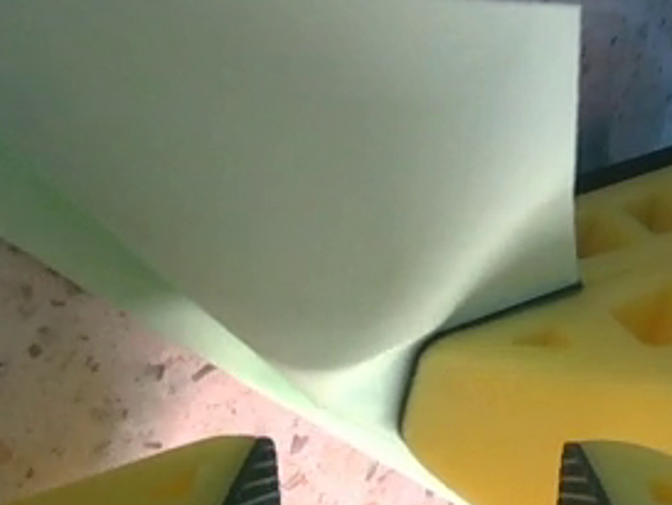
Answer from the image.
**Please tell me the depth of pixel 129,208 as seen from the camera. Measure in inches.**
Roughly 3in from the viewpoint.

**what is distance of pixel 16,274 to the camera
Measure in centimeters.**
The camera is 8cm from pixel 16,274.

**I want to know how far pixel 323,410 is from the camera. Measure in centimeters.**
11cm.

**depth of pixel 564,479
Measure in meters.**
Maybe 0.09m.

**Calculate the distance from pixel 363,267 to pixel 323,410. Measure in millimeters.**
I get 21mm.

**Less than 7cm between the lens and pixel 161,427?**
No

